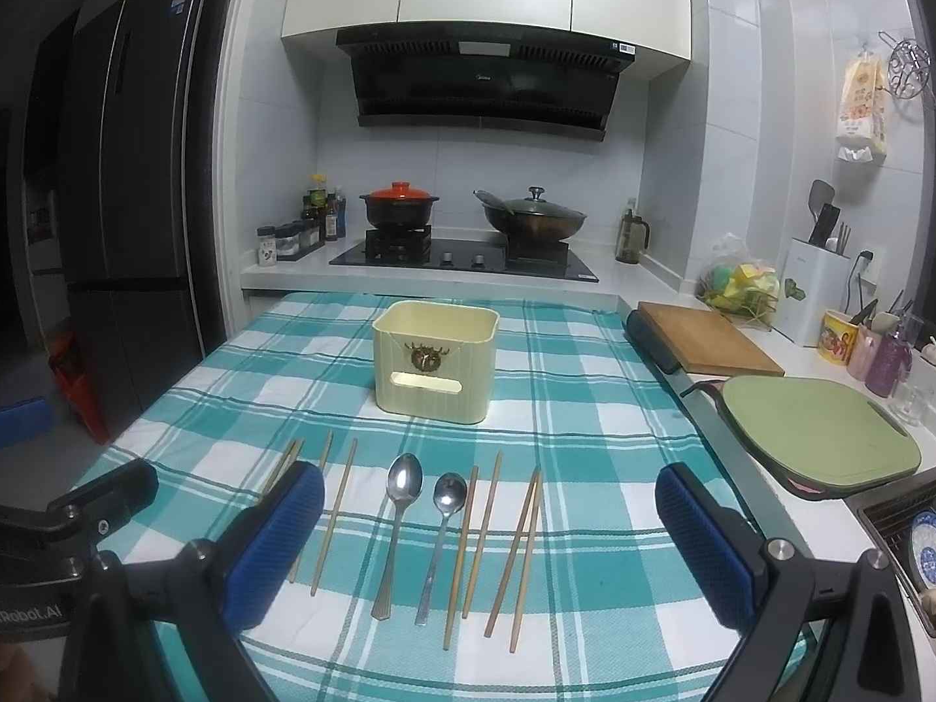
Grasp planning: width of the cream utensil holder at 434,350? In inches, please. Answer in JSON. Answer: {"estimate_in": 6}
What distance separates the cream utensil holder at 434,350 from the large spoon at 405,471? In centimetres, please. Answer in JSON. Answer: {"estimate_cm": 16}
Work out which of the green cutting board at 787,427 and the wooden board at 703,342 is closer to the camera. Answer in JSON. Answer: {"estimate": "green cutting board"}
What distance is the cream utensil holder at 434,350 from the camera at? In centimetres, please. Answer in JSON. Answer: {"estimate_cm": 50}
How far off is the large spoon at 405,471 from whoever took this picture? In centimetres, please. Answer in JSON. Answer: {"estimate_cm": 42}
